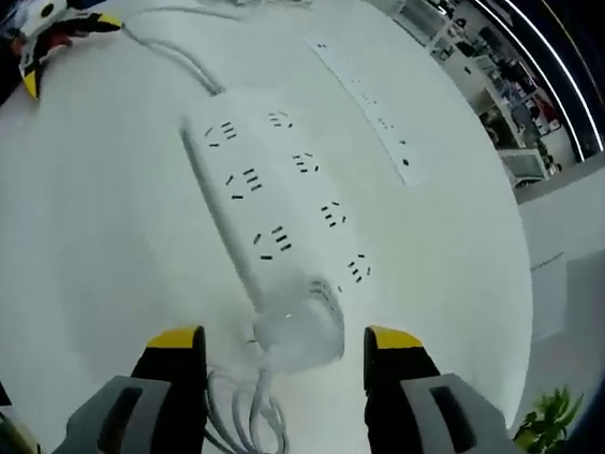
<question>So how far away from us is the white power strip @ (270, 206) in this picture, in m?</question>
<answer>0.150</answer>
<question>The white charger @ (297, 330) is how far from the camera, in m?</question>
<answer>0.089</answer>
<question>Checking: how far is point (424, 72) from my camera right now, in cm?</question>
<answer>45.2</answer>
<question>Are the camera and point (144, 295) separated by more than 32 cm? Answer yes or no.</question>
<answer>No.</answer>
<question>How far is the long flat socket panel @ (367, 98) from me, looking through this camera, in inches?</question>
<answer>11.3</answer>
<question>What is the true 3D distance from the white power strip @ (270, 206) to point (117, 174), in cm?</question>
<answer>14.0</answer>
